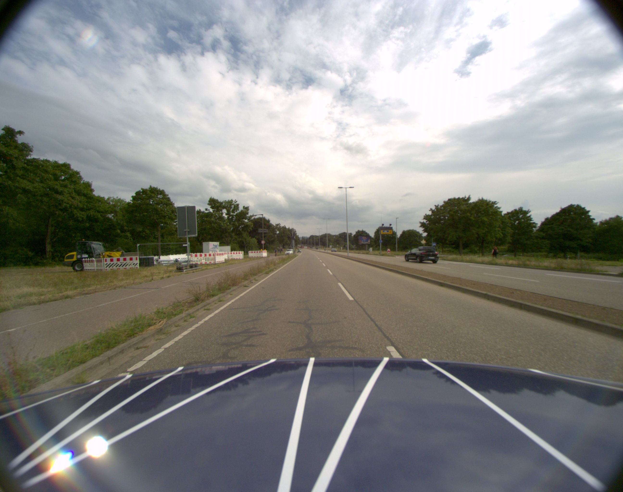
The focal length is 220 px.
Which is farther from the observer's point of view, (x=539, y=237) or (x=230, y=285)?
(x=539, y=237)

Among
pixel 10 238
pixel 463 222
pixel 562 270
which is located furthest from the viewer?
pixel 463 222

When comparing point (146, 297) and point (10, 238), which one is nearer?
point (146, 297)

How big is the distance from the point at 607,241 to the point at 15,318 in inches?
3632

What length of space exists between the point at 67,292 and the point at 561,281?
22.0 m

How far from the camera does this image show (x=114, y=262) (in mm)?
15991

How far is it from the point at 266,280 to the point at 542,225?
75.9 meters

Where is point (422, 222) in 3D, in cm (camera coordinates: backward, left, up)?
(-5118, -2569, 599)

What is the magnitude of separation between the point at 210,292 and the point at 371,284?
6515 millimetres

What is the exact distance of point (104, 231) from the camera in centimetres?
3418

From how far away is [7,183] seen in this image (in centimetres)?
1870

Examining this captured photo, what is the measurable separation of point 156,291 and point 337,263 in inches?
658

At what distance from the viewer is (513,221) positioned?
53.0 meters

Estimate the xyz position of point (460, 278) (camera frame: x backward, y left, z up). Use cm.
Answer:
(-1158, -782, -159)

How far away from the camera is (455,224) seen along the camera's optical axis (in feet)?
150

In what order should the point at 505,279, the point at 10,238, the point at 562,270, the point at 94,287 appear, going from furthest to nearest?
the point at 10,238
the point at 562,270
the point at 505,279
the point at 94,287

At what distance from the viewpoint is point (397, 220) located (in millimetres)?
51738

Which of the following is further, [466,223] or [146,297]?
[466,223]

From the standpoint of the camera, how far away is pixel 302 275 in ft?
41.8

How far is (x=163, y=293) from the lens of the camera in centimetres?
787

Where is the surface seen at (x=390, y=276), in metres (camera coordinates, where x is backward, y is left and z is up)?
(-12.25, -4.37, -1.55)

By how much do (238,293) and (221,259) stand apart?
45.7ft

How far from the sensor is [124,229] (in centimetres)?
4312
